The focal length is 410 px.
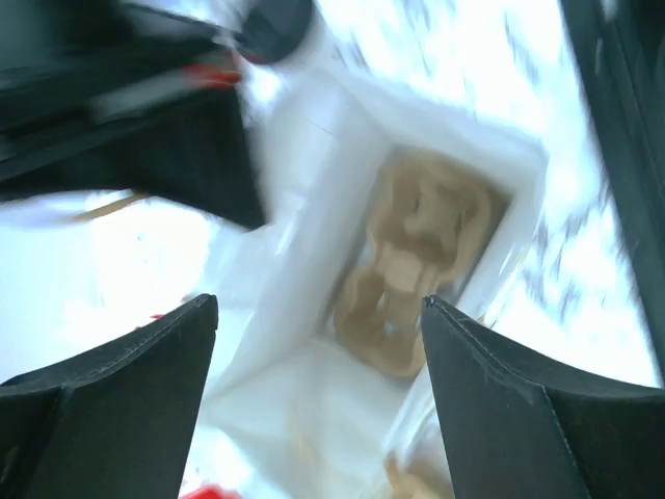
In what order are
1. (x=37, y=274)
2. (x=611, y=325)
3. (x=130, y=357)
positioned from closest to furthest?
1. (x=130, y=357)
2. (x=611, y=325)
3. (x=37, y=274)

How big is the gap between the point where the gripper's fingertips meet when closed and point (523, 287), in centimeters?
32.6

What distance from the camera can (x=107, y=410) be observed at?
79 millimetres

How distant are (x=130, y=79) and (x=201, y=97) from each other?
2.5 centimetres

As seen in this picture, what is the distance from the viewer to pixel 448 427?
119 mm

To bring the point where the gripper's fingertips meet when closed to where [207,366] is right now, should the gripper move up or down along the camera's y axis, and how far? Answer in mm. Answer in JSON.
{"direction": "down", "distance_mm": 20}

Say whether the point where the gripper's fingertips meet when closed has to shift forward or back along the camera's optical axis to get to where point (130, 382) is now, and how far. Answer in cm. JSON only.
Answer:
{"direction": "back", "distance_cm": 6.1}

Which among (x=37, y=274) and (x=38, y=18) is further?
(x=37, y=274)

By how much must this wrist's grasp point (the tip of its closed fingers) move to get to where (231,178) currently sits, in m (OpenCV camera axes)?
(-0.043, -0.055, 0.044)

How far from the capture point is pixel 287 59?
1.339 ft

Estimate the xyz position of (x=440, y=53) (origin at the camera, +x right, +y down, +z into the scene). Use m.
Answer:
(0.120, -0.229, 0.461)

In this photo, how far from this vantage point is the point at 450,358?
11.6 centimetres

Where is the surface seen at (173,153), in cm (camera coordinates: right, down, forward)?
(-6.8, -4.2, 16.9)

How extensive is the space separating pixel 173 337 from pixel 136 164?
84mm

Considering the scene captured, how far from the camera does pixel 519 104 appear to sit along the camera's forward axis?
423 mm

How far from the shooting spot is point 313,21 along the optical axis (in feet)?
1.317

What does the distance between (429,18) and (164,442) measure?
51.1 centimetres

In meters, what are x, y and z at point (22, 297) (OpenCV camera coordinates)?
(-0.443, 0.061, 0.570)

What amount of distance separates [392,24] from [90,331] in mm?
635

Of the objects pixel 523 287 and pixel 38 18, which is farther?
pixel 523 287

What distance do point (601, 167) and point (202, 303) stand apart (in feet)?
1.334

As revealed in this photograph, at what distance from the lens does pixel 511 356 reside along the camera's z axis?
8.9cm

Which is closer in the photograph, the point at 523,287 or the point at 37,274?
the point at 523,287

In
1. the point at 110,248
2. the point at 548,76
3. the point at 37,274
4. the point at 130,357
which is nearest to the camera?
the point at 130,357

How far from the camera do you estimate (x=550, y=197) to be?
405 millimetres

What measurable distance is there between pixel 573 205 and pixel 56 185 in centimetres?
41.9

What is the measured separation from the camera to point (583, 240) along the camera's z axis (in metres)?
0.391
